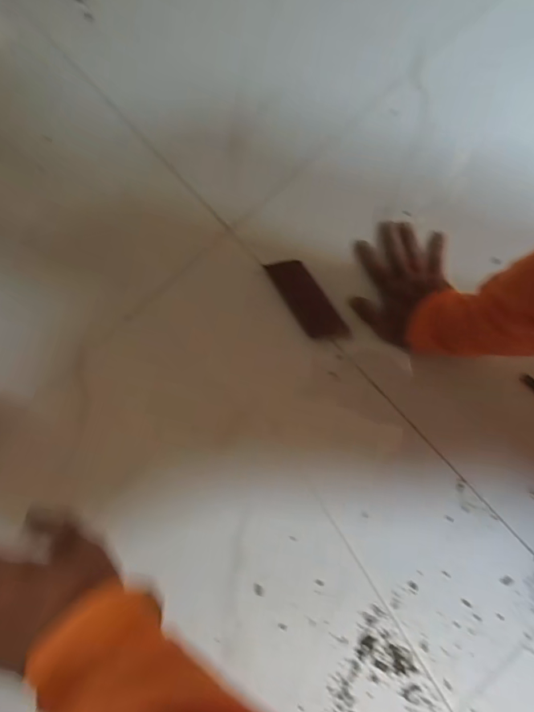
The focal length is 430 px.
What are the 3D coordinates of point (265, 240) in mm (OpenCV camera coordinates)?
(1, -157, 575)

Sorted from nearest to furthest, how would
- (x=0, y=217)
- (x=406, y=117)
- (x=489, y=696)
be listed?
(x=489, y=696) < (x=406, y=117) < (x=0, y=217)

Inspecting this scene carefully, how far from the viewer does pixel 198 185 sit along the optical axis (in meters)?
0.631

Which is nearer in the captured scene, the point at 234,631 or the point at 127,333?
the point at 234,631

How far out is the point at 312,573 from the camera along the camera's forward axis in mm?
529

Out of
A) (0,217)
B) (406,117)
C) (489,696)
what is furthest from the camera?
(0,217)

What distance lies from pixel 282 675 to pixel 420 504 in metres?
0.255

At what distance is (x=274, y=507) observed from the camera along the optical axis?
542 mm

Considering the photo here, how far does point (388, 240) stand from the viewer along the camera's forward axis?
21.28 inches

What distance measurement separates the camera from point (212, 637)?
0.538 meters

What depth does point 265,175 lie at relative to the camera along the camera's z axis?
1.971ft

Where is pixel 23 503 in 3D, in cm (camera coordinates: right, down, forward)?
(-28.8, 17.4, 55.5)

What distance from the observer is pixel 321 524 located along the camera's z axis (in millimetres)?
533

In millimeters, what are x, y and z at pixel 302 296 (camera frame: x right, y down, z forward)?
(49, -78, 545)

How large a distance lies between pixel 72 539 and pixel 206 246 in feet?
1.286

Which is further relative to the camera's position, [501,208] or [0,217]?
[0,217]

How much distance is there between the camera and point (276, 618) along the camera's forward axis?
20.92 inches

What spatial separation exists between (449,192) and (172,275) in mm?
406

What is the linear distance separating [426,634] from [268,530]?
220 mm

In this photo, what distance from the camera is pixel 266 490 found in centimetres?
55.2

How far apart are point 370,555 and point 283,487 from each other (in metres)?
0.130

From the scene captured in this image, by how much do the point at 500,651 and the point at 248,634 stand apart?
0.968 feet

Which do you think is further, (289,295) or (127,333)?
(127,333)
